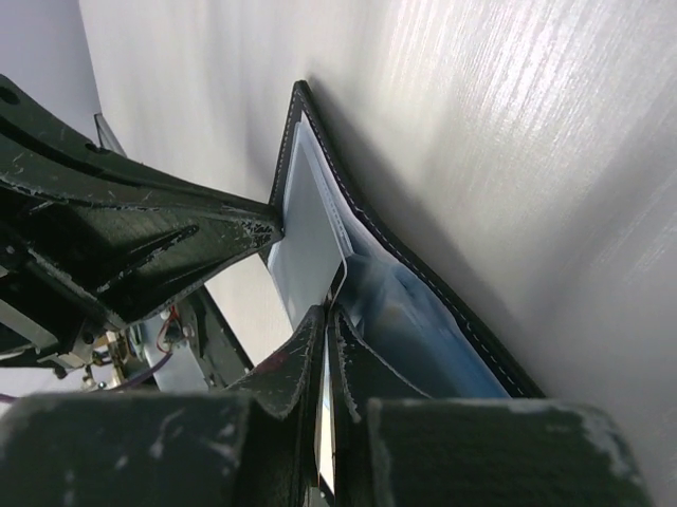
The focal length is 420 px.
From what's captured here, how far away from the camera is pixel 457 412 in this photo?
0.109 feet

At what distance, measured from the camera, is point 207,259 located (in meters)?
0.182

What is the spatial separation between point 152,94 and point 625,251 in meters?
0.338

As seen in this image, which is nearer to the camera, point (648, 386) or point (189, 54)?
point (648, 386)

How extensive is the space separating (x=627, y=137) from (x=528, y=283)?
0.037m

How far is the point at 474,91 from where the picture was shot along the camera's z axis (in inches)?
3.74

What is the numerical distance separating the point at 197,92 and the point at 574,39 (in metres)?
0.215

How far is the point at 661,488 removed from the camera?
0.085m

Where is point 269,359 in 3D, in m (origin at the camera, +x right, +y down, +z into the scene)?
(-0.016, 0.023, 0.094)

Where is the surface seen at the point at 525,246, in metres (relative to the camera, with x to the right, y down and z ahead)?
(0.043, -0.002, 0.096)

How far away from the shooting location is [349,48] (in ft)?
0.411

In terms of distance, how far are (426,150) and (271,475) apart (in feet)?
0.305

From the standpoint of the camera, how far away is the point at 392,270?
12.1 centimetres

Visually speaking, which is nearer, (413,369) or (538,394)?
(538,394)

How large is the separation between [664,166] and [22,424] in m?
0.094

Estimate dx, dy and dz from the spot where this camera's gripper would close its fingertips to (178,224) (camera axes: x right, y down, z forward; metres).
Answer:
(-0.062, -0.033, 0.020)

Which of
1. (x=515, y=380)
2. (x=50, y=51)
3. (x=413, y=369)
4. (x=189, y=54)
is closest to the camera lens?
(x=515, y=380)

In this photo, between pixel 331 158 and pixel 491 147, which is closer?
pixel 491 147

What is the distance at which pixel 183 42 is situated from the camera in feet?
0.774

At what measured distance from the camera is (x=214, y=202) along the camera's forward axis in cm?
17.2

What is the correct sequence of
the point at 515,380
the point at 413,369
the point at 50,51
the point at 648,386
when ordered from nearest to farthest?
the point at 648,386
the point at 515,380
the point at 413,369
the point at 50,51

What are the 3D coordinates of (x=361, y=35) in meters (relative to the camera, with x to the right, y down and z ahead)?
(0.007, -0.065, 0.120)

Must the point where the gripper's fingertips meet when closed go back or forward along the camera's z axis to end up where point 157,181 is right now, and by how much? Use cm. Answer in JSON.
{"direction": "forward", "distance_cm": 2.1}

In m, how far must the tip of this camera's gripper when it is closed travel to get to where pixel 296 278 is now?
0.037

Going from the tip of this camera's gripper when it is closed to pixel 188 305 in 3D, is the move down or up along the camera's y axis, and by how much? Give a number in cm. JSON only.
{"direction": "down", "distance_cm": 2.4}

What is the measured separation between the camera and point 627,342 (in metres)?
0.083

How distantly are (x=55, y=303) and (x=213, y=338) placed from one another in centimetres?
20.3
